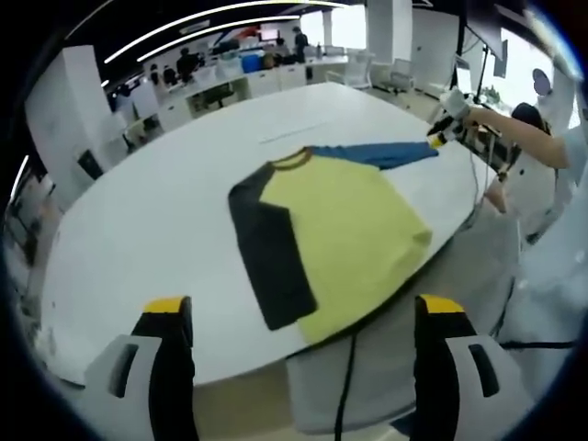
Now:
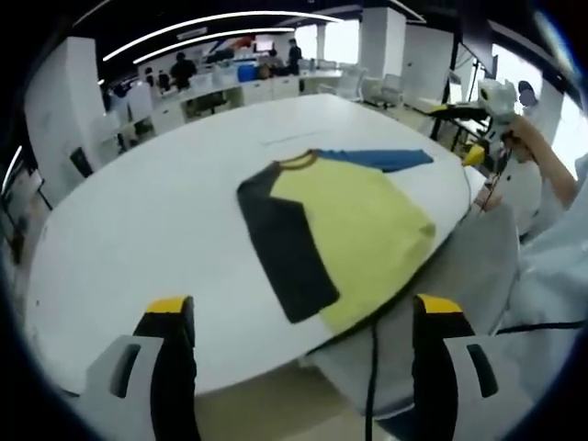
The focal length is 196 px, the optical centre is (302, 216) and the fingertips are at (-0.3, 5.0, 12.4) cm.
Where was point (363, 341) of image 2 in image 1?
[339, 352]
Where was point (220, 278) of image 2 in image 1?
[209, 283]
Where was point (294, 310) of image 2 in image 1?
[273, 318]
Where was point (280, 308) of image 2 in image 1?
[261, 315]
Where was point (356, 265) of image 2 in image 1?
[339, 275]
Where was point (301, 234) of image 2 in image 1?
[286, 242]
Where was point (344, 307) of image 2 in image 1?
[322, 318]
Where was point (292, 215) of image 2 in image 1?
[278, 222]
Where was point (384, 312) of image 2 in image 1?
[364, 325]
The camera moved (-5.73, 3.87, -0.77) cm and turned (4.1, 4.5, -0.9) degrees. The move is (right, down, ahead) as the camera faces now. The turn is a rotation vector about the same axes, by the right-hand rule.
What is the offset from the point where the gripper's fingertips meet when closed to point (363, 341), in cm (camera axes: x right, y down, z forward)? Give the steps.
Match in image 1: (339, 352)
Lens distortion: too large to triangulate
Depth by eye ~ 23.1 cm
Right of the camera ~ 8.9 cm
Down from the camera ~ 18.2 cm
From the fingertips = (right, down, depth) - fingertips = (8.9, 18.2, 23.1) - (-0.3, 5.0, 12.4) = (9.2, 13.2, 10.7) cm
Between the fingers? no
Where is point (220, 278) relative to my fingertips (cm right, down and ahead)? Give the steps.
Match in image 1: (209, 283)
Lens distortion: too large to triangulate
Depth by eye ~ 29.9 cm
Right of the camera ~ -13.9 cm
Down from the camera ~ 10.7 cm
From the fingertips = (right, down, depth) - fingertips = (-13.9, 10.7, 29.9) - (-0.3, 5.0, 12.4) = (-13.6, 5.7, 17.5) cm
Between the fingers? no
